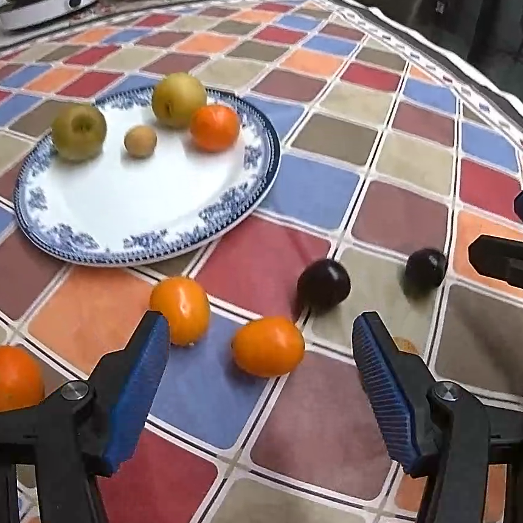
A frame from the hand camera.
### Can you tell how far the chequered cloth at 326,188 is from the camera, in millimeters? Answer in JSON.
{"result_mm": 279}

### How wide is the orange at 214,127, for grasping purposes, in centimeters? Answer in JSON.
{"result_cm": 4.2}

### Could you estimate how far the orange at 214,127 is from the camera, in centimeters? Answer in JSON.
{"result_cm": 28.4}

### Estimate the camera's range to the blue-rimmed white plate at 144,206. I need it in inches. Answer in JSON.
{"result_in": 10.2}

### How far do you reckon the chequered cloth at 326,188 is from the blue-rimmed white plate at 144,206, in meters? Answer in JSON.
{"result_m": 0.135}

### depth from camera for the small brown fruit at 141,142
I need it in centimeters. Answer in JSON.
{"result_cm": 28.5}

